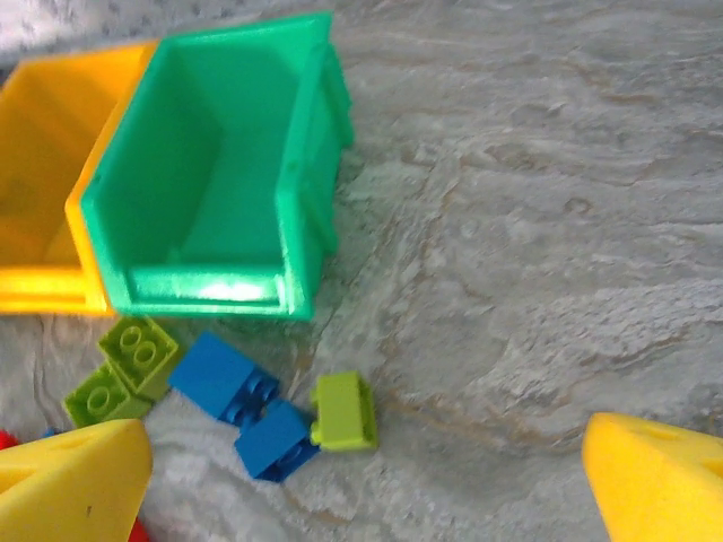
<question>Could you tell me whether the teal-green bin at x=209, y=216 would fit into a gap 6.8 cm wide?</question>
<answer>no</answer>
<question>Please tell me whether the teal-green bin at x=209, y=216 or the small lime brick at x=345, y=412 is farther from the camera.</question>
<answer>the teal-green bin</answer>
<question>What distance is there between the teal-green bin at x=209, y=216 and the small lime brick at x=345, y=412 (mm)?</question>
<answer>183 mm</answer>
